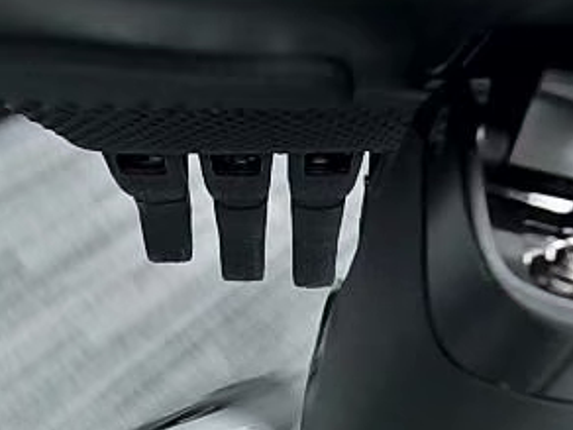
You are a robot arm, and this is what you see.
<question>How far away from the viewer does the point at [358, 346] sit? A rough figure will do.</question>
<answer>Roughly 8 centimetres.</answer>
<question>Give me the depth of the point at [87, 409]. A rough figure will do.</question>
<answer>56 centimetres.</answer>
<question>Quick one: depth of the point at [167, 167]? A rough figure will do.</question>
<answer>12 centimetres, roughly.</answer>
